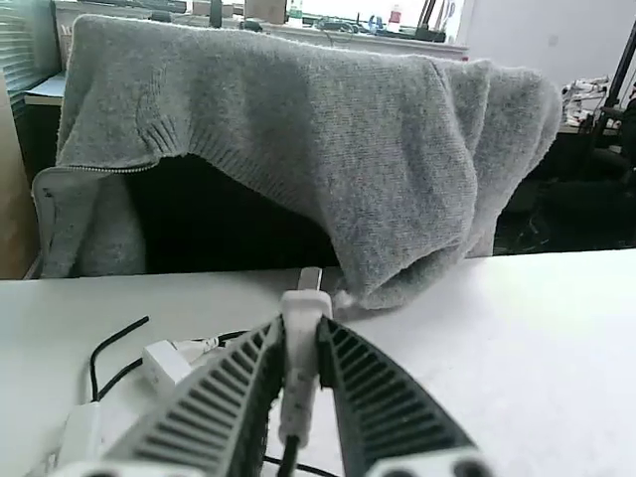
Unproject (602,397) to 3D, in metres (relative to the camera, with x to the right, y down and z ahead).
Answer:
(0.222, 0.122, 0.351)

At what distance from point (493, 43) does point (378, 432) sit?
3257 mm

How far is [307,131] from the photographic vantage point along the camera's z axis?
0.401 meters

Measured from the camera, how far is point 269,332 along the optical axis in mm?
116

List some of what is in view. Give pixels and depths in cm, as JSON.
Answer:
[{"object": "small white two-prong plug", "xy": [306, 304], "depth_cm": 12.6}]

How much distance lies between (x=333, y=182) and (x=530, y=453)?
0.259 meters

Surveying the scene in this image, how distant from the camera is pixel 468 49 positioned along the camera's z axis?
2.853m

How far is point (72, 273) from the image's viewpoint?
52.4 centimetres

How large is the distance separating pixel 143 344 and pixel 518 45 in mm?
3150

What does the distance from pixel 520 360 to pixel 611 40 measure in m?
3.312

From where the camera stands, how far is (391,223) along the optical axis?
406 millimetres

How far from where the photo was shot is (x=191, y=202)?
496mm

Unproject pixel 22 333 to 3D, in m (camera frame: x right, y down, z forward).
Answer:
(-0.283, 0.088, 0.430)

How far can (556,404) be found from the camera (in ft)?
1.129

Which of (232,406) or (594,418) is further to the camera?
(594,418)

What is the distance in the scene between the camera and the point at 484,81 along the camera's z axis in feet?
1.368

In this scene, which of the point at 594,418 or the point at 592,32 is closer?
the point at 594,418

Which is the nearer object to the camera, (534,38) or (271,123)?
(271,123)
